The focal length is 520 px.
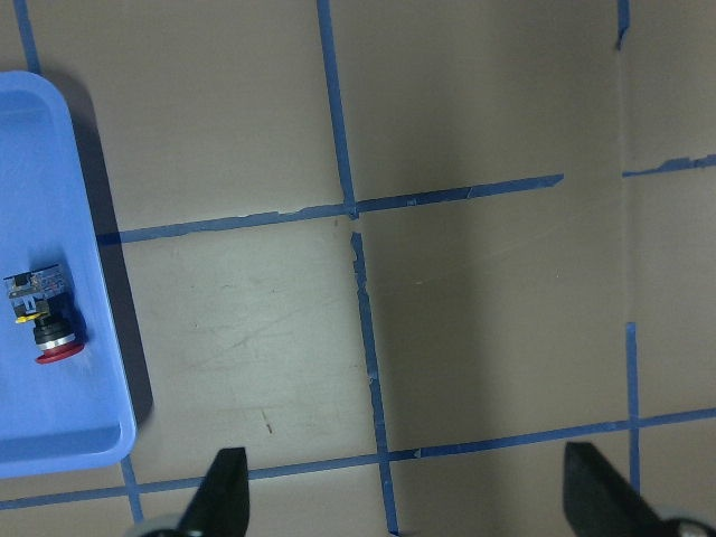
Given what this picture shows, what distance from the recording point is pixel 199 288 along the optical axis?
456mm

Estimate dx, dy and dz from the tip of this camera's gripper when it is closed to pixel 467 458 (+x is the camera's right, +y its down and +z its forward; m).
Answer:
(0.088, 0.121, 0.333)

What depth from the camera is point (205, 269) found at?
1.484 feet

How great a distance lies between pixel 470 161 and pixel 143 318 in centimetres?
31.6

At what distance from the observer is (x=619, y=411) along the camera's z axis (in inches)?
19.25

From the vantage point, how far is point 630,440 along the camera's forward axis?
1.623 ft

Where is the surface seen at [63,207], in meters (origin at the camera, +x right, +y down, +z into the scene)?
(-0.253, -0.054, 0.440)

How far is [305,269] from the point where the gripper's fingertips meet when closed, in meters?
0.306

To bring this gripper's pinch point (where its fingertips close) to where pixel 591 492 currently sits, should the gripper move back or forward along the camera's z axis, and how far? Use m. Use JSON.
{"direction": "back", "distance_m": 0.033}

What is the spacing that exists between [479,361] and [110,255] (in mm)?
340

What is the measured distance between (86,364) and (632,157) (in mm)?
513

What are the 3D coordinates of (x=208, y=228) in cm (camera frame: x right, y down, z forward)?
(-13.1, -3.6, 44.6)

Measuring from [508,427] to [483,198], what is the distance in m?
0.217

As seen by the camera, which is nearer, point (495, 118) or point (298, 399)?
point (495, 118)

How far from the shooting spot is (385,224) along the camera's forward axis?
0.449m

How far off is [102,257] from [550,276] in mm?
393

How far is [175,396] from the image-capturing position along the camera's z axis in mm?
474

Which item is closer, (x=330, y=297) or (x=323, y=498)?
(x=330, y=297)

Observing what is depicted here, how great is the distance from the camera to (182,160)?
434 mm

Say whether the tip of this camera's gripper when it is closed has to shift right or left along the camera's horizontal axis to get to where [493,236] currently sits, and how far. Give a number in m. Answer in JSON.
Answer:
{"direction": "right", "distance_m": 0.104}

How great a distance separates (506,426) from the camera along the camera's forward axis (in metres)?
0.489

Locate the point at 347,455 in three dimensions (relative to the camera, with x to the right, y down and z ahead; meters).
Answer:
(-0.013, 0.175, 0.490)

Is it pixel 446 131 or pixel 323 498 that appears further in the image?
pixel 323 498

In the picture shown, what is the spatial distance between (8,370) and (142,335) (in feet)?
0.420

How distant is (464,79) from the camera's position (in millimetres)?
429
